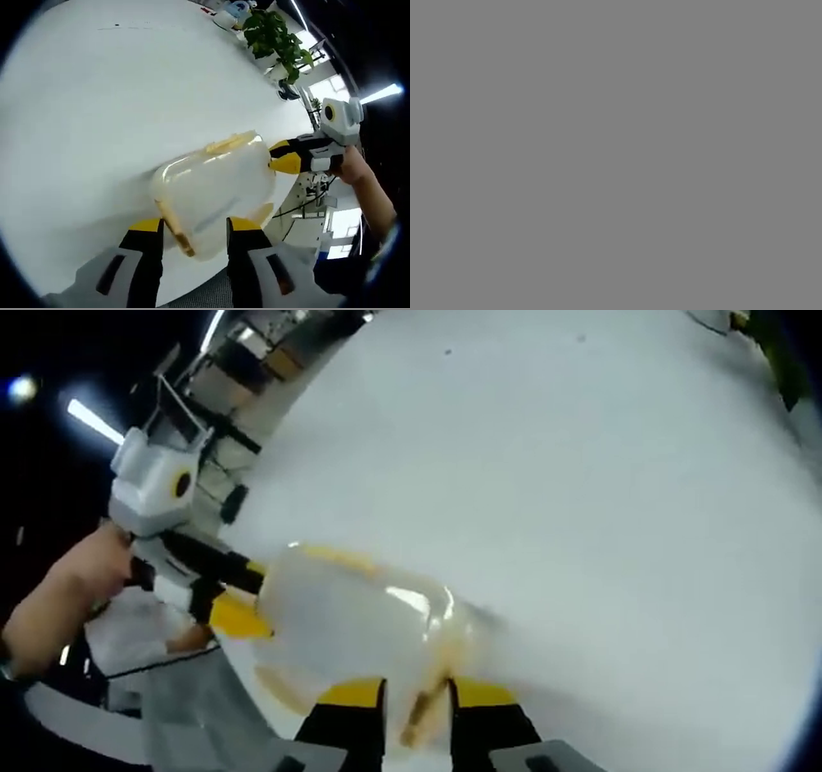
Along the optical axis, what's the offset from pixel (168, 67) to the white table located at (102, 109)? around -7.3 centimetres
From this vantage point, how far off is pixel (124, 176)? around 14.3 centimetres
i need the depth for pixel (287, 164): around 15.1 centimetres
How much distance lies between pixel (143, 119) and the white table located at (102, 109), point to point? around 6.3 centimetres
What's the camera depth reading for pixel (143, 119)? around 17.1 centimetres
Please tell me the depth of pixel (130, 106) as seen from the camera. around 16.3 centimetres
